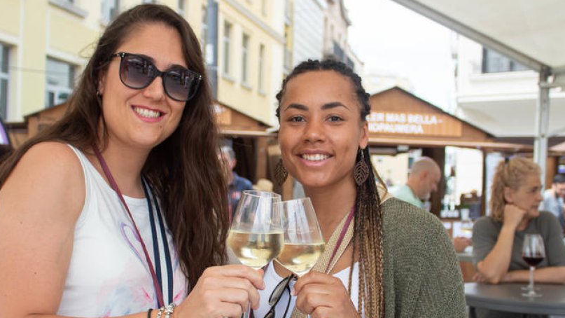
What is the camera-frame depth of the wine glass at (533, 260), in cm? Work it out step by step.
Edge pixels: (533, 233), (533, 297)
Physical size across the line of sight ≈ 34.7 cm
Size in pixels = 297 − 233 = 64 px
Focal length ≈ 660 px
Depth = focal length × physical size / size in pixels = 660 × 34.7 / 64 = 357.8 cm
